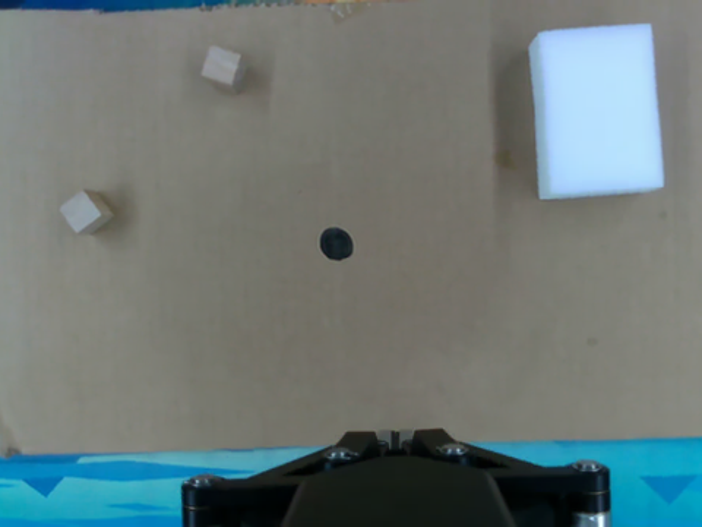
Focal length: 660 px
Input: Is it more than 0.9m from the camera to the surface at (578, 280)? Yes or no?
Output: no
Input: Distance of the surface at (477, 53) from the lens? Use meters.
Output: Estimated at 0.431m.
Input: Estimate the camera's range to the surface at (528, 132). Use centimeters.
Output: 42.9cm, roughly.
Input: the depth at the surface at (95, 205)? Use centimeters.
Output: It's 42.7cm away.
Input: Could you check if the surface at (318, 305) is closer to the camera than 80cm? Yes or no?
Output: yes
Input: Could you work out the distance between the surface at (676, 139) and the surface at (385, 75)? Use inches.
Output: Approximately 7.7in.
